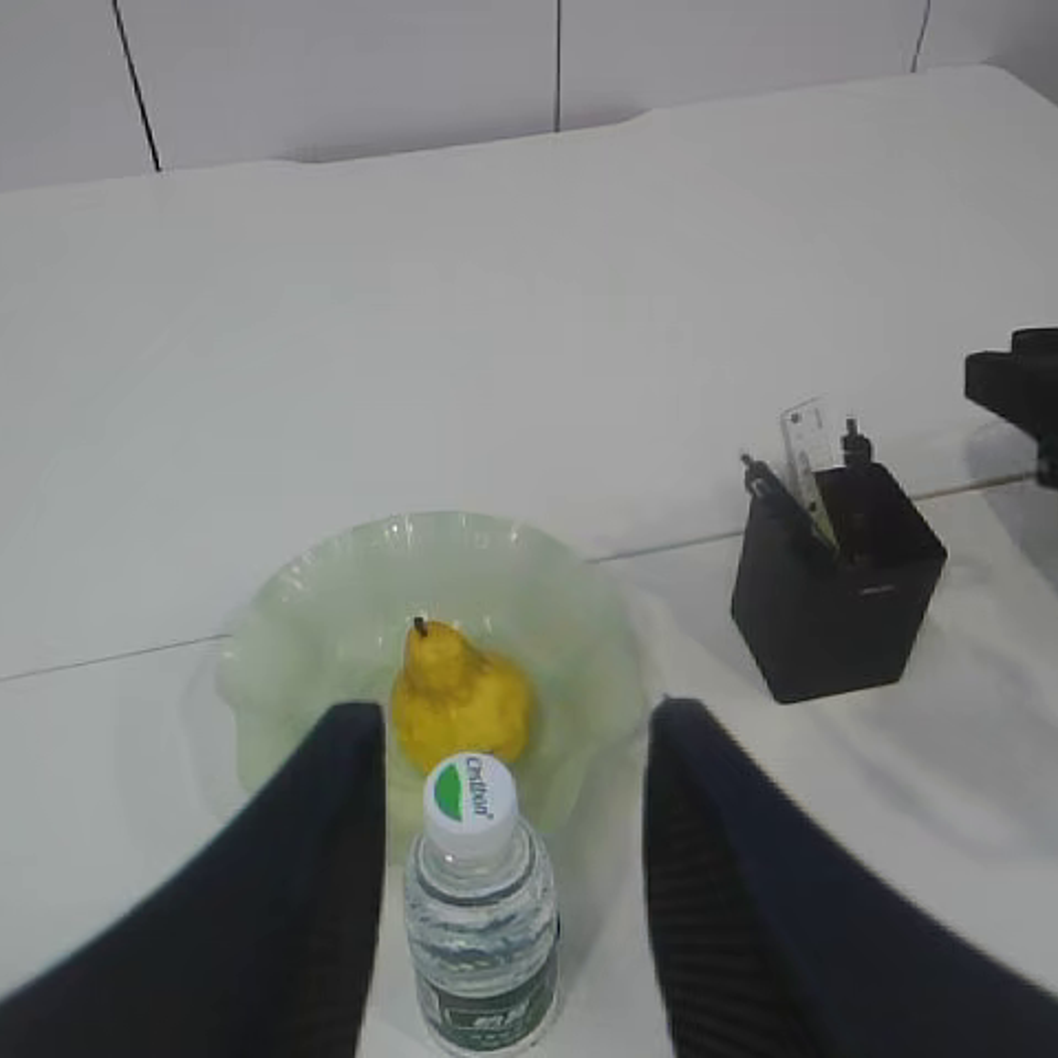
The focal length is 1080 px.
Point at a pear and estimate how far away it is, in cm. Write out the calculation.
Pixel: (461, 702)
Edge pixels: (393, 688), (530, 722)
Span in the image = √((530 - 393)² + (722 - 688)²) = 141 px
True span ≈ 7.0 cm
Depth = focal length · true span / span in the image = 1080 · 7.0 / 141 = 53.6 cm
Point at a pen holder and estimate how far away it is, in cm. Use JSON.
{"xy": [840, 591], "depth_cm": 53.1}
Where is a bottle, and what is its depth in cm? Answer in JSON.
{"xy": [483, 929], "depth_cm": 38.2}
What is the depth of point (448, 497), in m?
0.722
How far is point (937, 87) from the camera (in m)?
1.147
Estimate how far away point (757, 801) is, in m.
0.094
